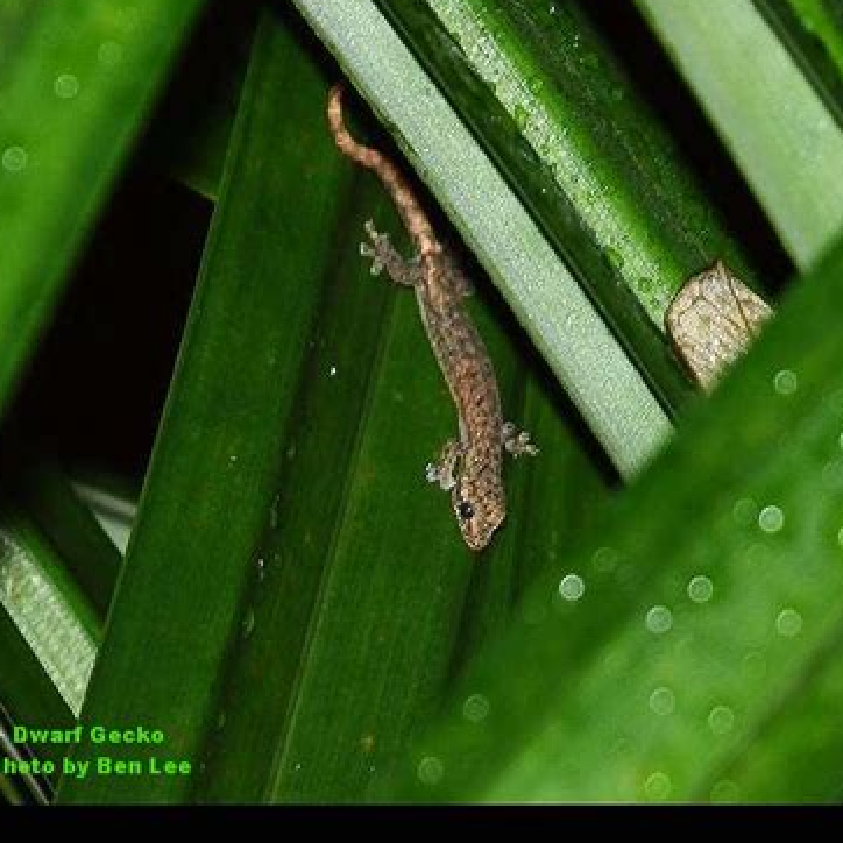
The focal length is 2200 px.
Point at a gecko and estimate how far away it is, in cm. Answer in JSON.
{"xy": [450, 350], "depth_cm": 29.7}
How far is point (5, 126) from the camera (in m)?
0.184
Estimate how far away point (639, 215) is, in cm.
22.3
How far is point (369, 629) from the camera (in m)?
0.256
